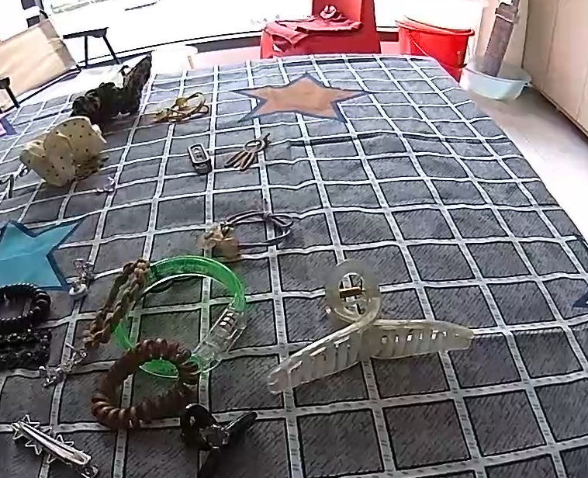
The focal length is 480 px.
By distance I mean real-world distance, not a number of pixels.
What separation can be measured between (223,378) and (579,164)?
167.9cm

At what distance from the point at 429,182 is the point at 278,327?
186 mm

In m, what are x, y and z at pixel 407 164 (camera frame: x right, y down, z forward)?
(0.095, -0.066, 0.396)

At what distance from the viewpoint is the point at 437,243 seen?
0.315 m

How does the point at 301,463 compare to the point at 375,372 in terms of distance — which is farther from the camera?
the point at 375,372

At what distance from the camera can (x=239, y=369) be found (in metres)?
0.240

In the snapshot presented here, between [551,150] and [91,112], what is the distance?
62.01 inches

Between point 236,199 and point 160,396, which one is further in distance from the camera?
point 236,199

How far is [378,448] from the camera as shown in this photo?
0.665 feet

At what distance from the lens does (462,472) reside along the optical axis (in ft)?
0.624

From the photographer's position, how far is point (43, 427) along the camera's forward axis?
0.215 meters

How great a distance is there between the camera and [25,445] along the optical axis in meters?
0.206

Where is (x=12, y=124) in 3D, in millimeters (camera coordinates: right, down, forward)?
(-387, -185, 581)

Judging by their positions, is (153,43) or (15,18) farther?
(153,43)

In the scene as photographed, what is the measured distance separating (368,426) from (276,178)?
0.743ft

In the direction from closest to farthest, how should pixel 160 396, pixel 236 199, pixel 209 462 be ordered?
pixel 209 462, pixel 160 396, pixel 236 199

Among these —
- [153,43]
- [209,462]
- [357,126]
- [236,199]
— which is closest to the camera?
[209,462]

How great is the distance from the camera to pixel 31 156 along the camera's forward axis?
0.390 m

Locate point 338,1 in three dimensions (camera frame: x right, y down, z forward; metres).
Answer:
(0.180, -0.959, 1.729)

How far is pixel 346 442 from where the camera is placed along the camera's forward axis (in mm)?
206

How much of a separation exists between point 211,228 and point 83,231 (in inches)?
4.36

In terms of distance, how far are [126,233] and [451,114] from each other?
1.149 ft

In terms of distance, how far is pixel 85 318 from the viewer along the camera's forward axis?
27.3 cm
